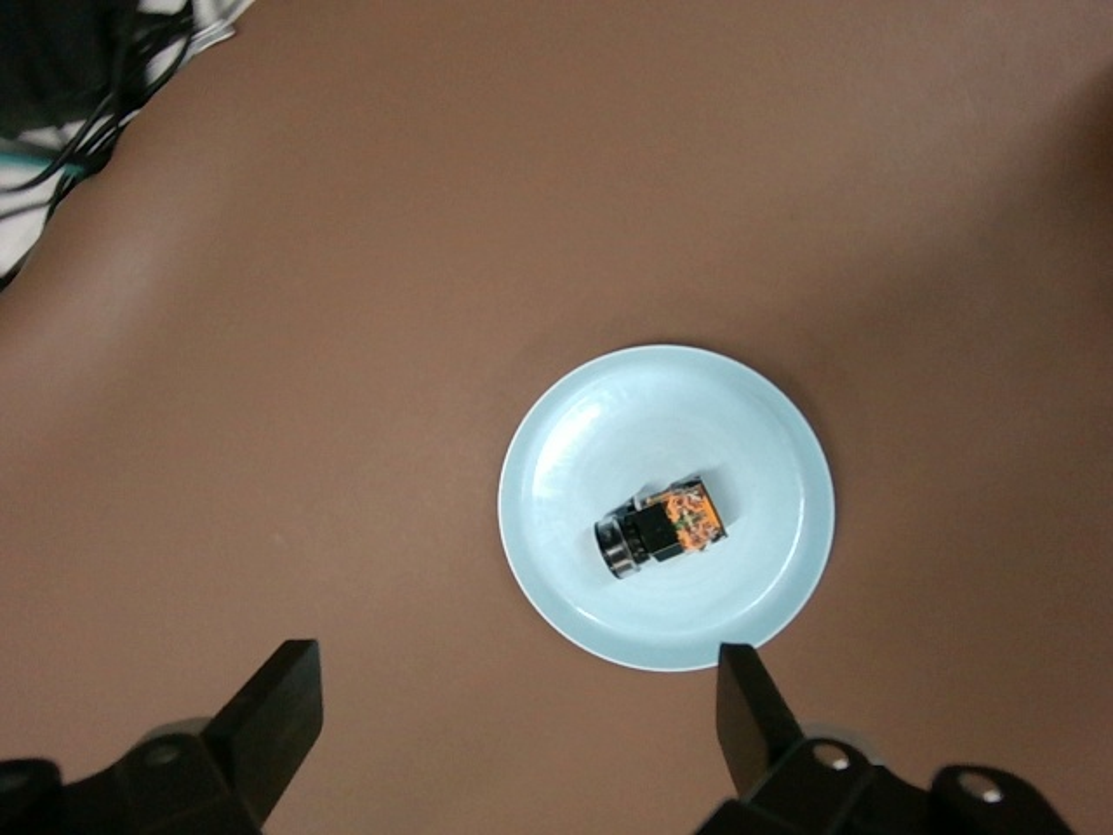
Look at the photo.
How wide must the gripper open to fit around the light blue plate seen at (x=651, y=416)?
186mm

